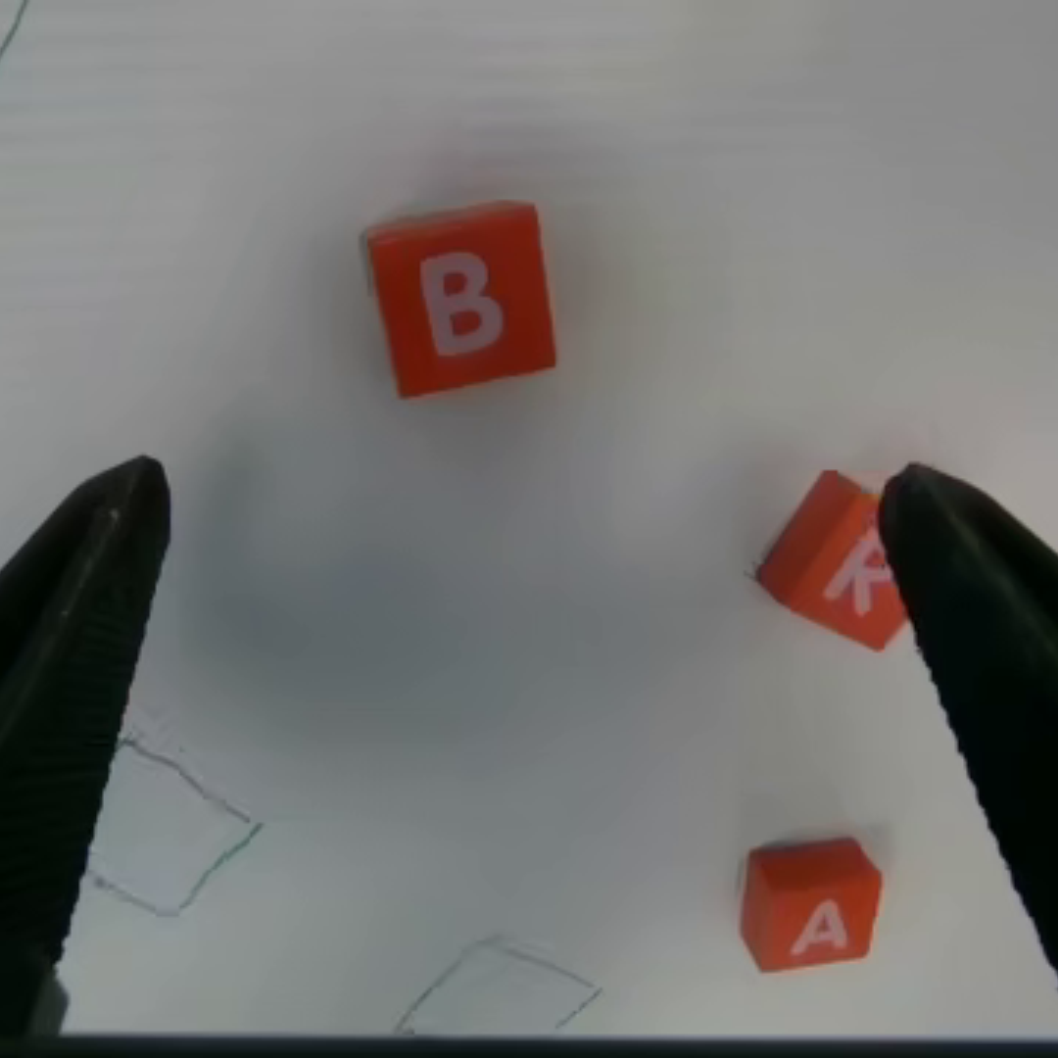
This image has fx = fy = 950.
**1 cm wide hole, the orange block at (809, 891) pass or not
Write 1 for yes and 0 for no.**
0

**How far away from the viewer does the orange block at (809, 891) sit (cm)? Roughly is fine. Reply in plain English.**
Around 24 cm.

